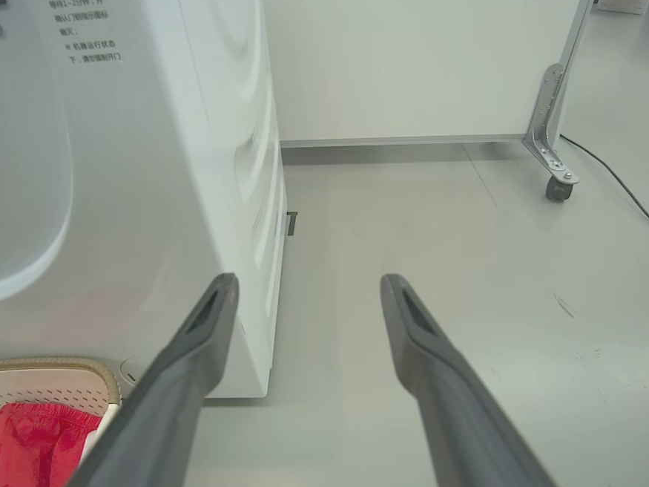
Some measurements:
Which has the larger depth value, the metal caster leg located at (555, 177) or the spot at (636, 56)?
spot at (636, 56)
Which is farther away in this picture, the spot at (426, 48) or the washing machine located at (155, 133)?
spot at (426, 48)
Who's closer to the camera, the spot at (371, 236) or the spot at (160, 283)?
spot at (160, 283)
How much farther away does the spot at (580, 188) sit than the spot at (124, 126) (mm)? No need to be exact. Just the number.
614
Need depth of the spot at (306, 16) from the camera. Give it in mm. No need to be exact. Just the number.
675
What is the true 3D distance from the spot at (160, 283) to the washing machine located at (155, 133) (mm)? No need to be exact. Just the number.
133
Measure the straight-line distance from the metal caster leg located at (555, 177) to the spot at (371, 236). Give it in mm. No need to be exact. Just the number.
389
